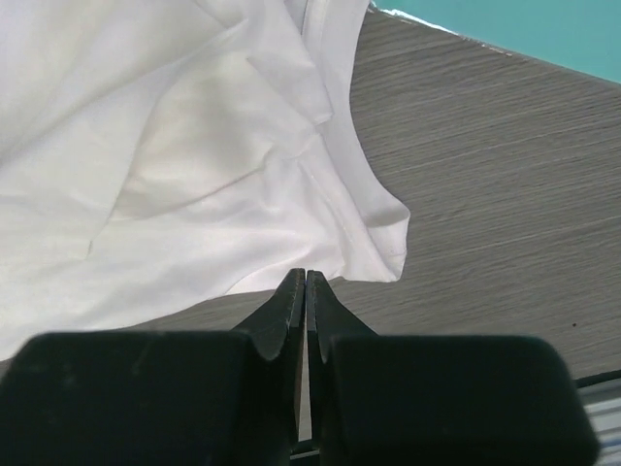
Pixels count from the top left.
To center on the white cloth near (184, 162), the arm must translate left.
